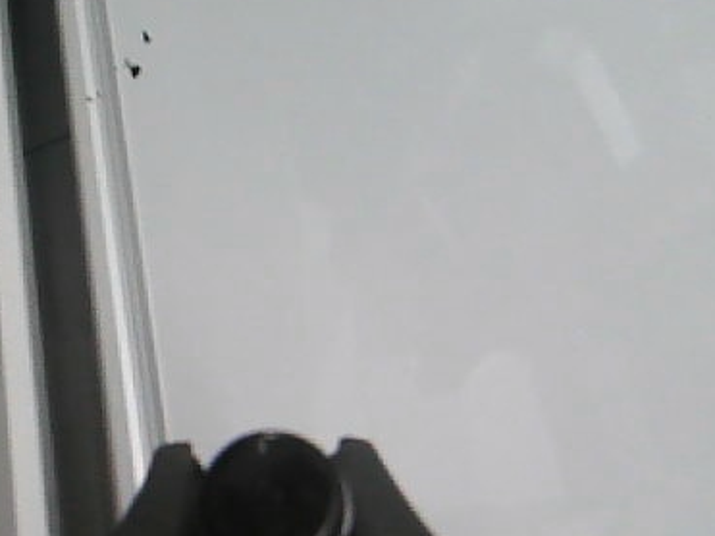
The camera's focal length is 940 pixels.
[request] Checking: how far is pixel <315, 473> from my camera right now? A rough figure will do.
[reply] 0.09 metres
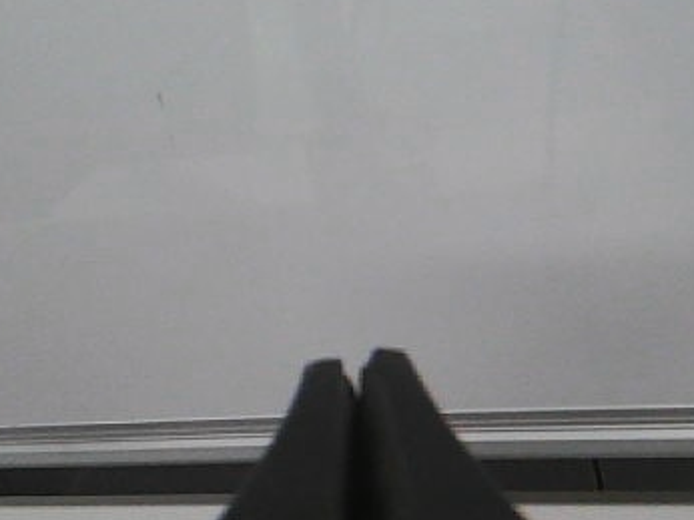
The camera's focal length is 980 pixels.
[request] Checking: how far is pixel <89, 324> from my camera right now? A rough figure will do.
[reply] 0.39 metres
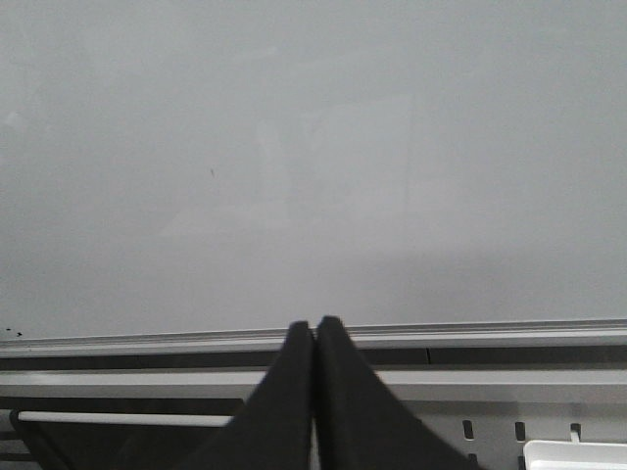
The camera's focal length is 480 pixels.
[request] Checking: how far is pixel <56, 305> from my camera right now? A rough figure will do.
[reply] 0.43 metres
